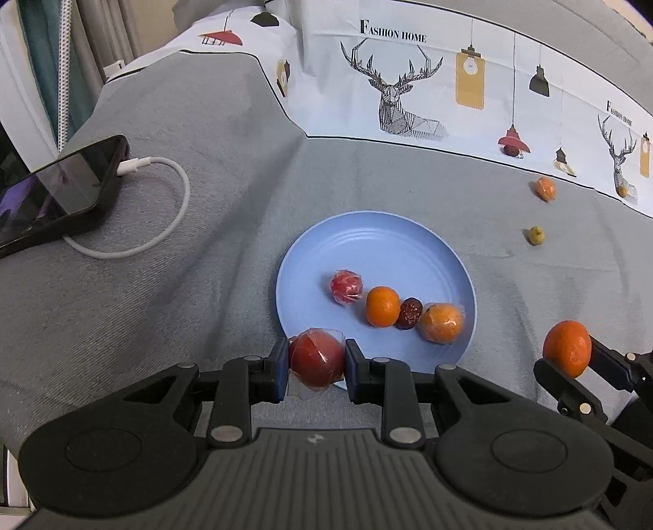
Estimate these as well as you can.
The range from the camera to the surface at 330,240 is 33cm.
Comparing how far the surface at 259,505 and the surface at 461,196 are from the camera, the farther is the surface at 461,196.
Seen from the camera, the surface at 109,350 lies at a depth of 12cm.
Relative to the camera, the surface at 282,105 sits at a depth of 39cm.
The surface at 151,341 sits 15cm from the camera.
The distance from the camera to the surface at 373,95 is 47cm.
